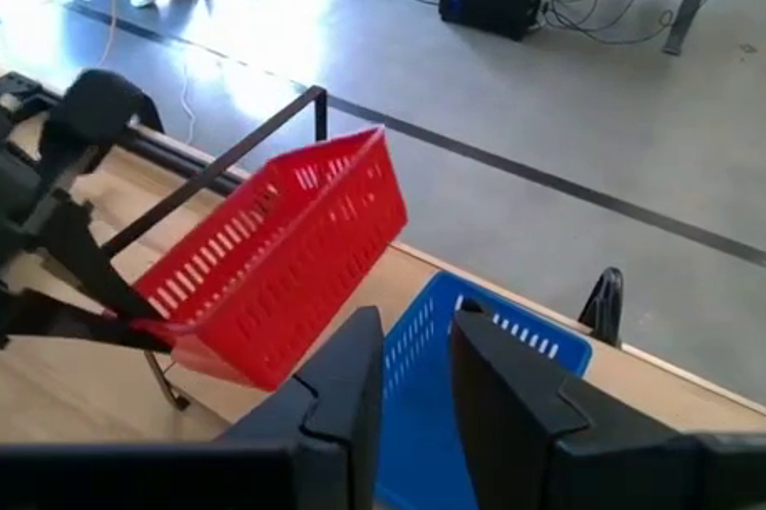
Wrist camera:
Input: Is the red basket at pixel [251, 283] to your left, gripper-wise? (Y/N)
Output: Y.
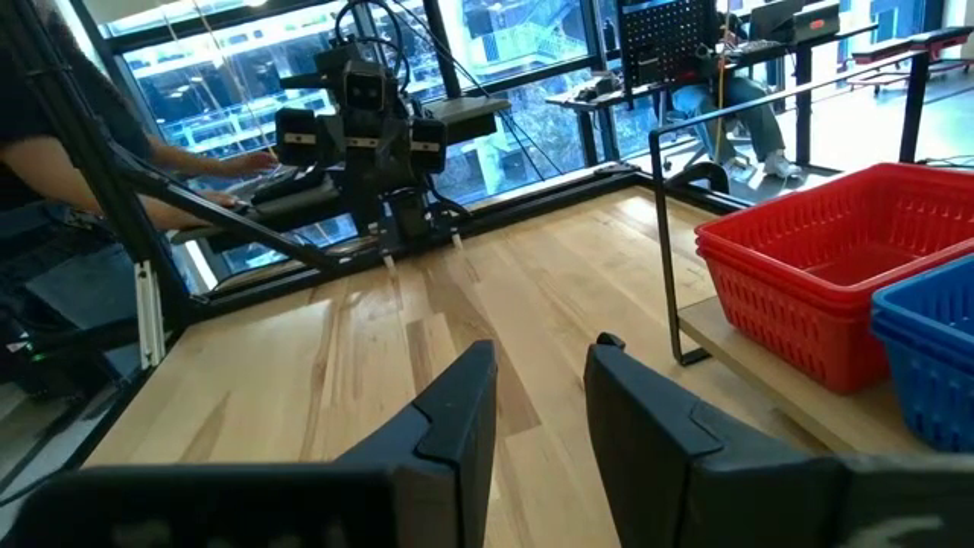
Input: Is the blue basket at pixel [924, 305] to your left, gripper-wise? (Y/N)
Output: N.
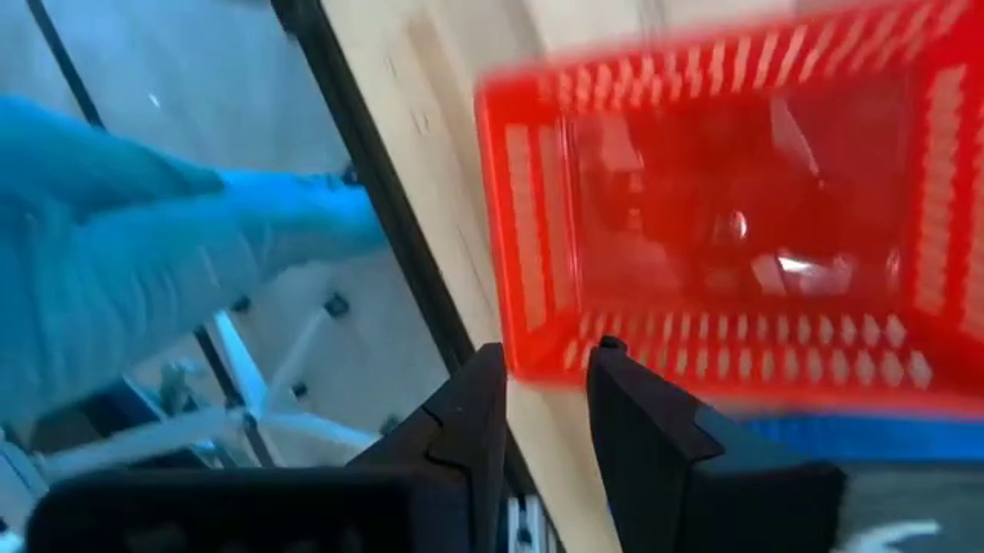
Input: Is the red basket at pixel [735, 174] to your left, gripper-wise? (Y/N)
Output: N.
